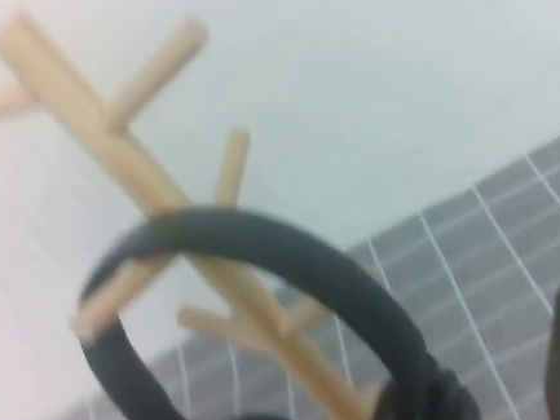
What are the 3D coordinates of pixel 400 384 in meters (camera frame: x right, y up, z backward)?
(0.052, -0.076, -0.341)

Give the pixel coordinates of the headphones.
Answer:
(294, 257)

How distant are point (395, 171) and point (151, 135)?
0.204m

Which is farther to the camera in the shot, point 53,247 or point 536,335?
point 53,247

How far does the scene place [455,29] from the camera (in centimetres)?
60.3

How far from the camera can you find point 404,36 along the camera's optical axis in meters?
0.602

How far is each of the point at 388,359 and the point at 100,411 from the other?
42.6 centimetres

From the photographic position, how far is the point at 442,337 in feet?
1.758

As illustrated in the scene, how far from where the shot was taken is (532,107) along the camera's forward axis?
635 mm

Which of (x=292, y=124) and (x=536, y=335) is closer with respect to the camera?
(x=536, y=335)

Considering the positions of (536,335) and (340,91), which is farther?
(340,91)

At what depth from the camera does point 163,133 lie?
61.2 centimetres

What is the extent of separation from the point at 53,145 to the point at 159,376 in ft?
0.778

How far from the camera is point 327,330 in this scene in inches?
24.39

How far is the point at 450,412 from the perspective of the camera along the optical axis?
1.131 feet

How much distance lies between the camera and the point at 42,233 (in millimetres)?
632

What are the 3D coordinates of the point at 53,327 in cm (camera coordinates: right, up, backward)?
(-19.1, -10.0, -67.4)

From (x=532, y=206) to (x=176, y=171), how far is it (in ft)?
0.918

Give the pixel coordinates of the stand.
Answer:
(101, 122)
